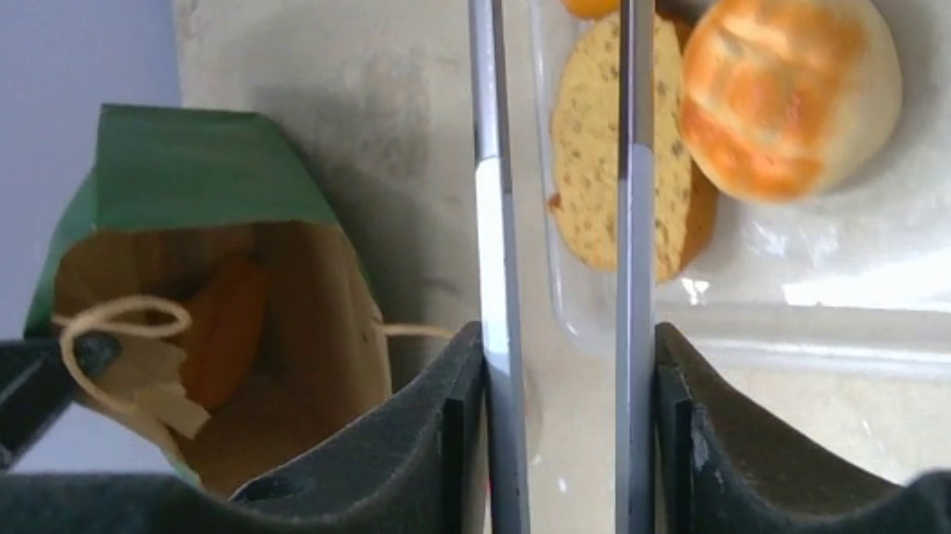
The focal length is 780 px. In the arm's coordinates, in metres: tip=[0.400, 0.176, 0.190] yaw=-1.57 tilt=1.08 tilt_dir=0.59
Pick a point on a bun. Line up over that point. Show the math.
Bun: at (791, 67)
Going straight down, the gripper lands at: (935, 274)
Error right in the image ≈ -0.028 m
Error up in the image ≈ 0.068 m
Image right, in the arm's axes = (cos(yaw), sin(yaw)) = (cos(-1.57), sin(-1.57)) = (0.001, -1.000)
Image up, in the arm's axes = (-sin(yaw), cos(yaw)) = (1.000, 0.001)
Move = error right * image right + error up * image up = -0.028 * (0.001, -1.000) + 0.068 * (1.000, 0.001) = (0.068, 0.028) m
Goal = tip + move = (0.400, 0.176) + (0.068, 0.028) = (0.468, 0.204) m
Distance to move = sqrt(0.068^2 + 0.028^2) = 0.074 m
Lined up before the move (within 0.02 m)? 0.074 >= 0.02, so no
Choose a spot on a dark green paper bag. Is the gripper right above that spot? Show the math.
Dark green paper bag: at (195, 197)
Going straight down, the gripper lands at: (935, 274)
Error right in the image ≈ -0.312 m
Error up in the image ≈ 0.028 m
Image right, in the arm's axes = (cos(yaw), sin(yaw)) = (cos(-1.57), sin(-1.57)) = (0.001, -1.000)
Image up, in the arm's axes = (-sin(yaw), cos(yaw)) = (1.000, 0.001)
Move = error right * image right + error up * image up = -0.312 * (0.001, -1.000) + 0.028 * (1.000, 0.001) = (0.028, 0.312) m
Goal = tip + move = (0.400, 0.176) + (0.028, 0.312) = (0.428, 0.488) m
Distance to move = sqrt(0.028^2 + 0.312^2) = 0.313 m
Lined up (within 0.02 m)? 0.313 >= 0.02, so no
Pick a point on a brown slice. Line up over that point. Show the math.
Brown slice: at (583, 125)
Going straight down, the gripper lands at: (935, 274)
Error right in the image ≈ -0.139 m
Error up in the image ≈ 0.059 m
Image right, in the arm's axes = (cos(yaw), sin(yaw)) = (cos(-1.57), sin(-1.57)) = (0.001, -1.000)
Image up, in the arm's axes = (-sin(yaw), cos(yaw)) = (1.000, 0.001)
Move = error right * image right + error up * image up = -0.139 * (0.001, -1.000) + 0.059 * (1.000, 0.001) = (0.059, 0.139) m
Goal = tip + move = (0.400, 0.176) + (0.059, 0.139) = (0.459, 0.315) m
Distance to move = sqrt(0.059^2 + 0.139^2) = 0.151 m
Lined up before the move (within 0.02 m)? 0.151 >= 0.02, so no
